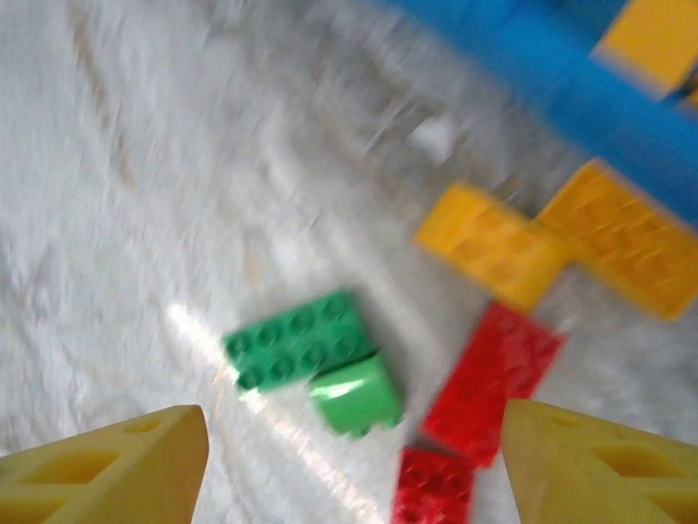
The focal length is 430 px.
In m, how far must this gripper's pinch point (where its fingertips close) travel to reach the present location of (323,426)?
0.12

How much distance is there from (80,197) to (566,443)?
261 millimetres

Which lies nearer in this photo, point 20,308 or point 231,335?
point 231,335

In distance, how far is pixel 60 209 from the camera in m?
0.24

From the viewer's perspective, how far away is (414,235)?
20.2 centimetres

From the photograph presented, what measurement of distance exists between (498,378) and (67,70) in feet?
0.93

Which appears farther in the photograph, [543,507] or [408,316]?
[408,316]

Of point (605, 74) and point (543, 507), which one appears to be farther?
point (605, 74)

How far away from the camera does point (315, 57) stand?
0.22 metres

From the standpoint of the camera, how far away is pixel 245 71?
224 mm

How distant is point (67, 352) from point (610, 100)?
28.0cm

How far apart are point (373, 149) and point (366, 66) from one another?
0.141 ft

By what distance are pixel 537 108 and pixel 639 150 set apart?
4.1 cm

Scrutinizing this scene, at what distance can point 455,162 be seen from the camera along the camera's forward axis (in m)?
0.20

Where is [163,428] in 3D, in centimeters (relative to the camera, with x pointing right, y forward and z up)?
(-3.4, 7.7, -3.0)

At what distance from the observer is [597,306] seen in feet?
0.61

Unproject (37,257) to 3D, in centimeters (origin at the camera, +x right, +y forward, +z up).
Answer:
(-17.8, 24.0, 0.3)

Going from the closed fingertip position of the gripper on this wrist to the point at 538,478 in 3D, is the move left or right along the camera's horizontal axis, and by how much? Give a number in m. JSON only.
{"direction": "right", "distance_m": 0.033}

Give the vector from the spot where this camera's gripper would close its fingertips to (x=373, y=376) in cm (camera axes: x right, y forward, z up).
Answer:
(0.8, 8.0, -1.1)

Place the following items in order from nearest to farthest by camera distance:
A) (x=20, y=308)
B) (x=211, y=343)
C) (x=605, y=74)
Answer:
1. (x=605, y=74)
2. (x=211, y=343)
3. (x=20, y=308)

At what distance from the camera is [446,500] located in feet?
0.58

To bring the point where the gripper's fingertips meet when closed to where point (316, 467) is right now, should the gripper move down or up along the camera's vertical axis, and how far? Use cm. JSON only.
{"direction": "down", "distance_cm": 6.4}

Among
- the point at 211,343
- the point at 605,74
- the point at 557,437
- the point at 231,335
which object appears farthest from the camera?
the point at 211,343

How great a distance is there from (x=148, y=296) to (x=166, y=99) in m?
0.11

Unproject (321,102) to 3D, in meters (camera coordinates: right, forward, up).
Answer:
(-0.015, 0.216, 0.081)

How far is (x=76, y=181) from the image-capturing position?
23.9 centimetres

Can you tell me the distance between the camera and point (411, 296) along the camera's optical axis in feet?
0.66
